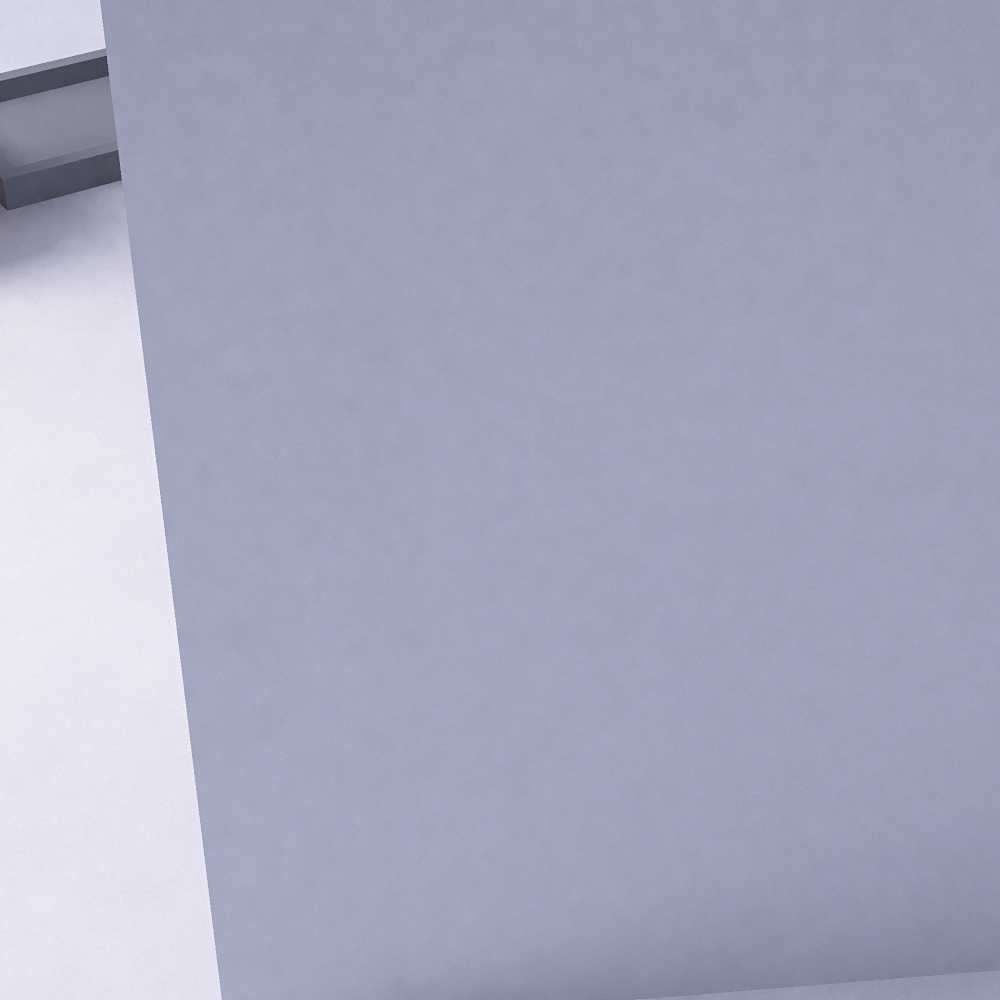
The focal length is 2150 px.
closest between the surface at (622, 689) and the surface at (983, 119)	The surface at (983, 119)
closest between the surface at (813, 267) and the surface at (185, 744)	The surface at (813, 267)
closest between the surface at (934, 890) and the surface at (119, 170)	The surface at (934, 890)
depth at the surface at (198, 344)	31.6 cm
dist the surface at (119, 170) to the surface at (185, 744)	29.9 cm
